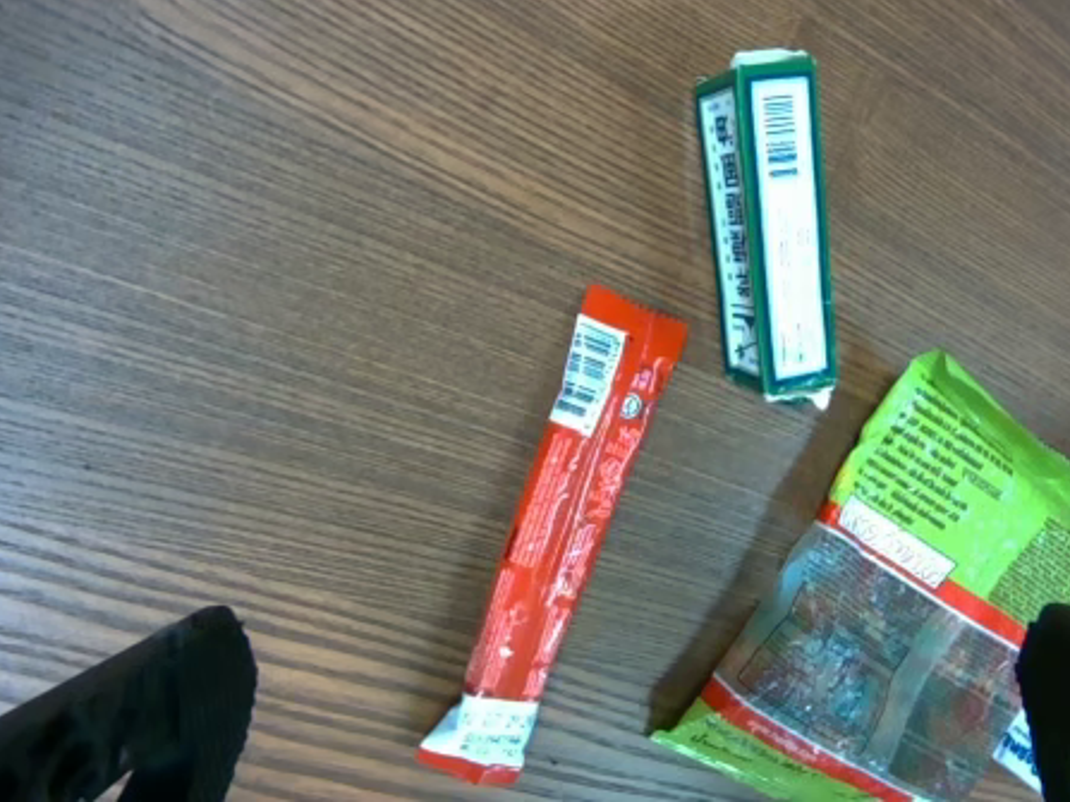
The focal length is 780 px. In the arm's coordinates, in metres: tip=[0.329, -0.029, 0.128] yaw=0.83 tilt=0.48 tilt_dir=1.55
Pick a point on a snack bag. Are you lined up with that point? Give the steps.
Snack bag: pixel (625, 345)
Going straight down, the gripper lands at: (462, 420)
Gap right in the picture: about 0.048 m
Gap up in the picture: about 0.021 m
Picture right, in the arm's axes = (cos(yaw), sin(yaw)) = (cos(0.83), sin(0.83)) = (0.675, 0.738)
Picture up, in the arm's axes = (-sin(yaw), cos(yaw)) = (-0.738, 0.675)
Move = gap right * picture right + gap up * picture up = 0.048 * (0.675, 0.738) + 0.021 * (-0.738, 0.675) = (0.017, 0.050) m
New position = tip + move = (0.329, -0.029) + (0.017, 0.050) = (0.346, 0.021) m
Distance to move = sqrt(0.017^2 + 0.050^2) = 0.053 m
Lined up (within 0.02 m)? 0.053 >= 0.02, so no
